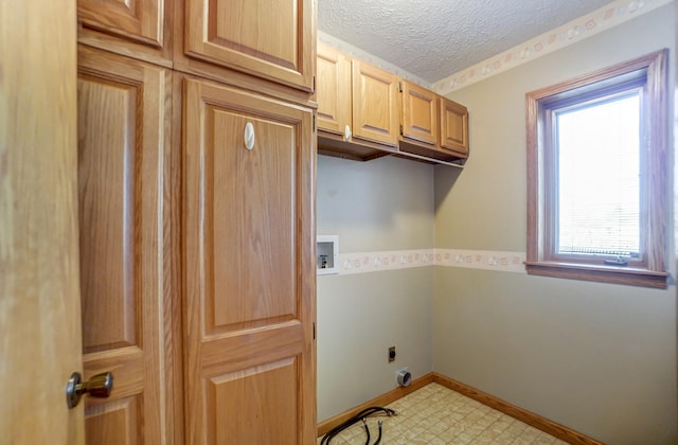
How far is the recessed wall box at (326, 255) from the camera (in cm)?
194.4
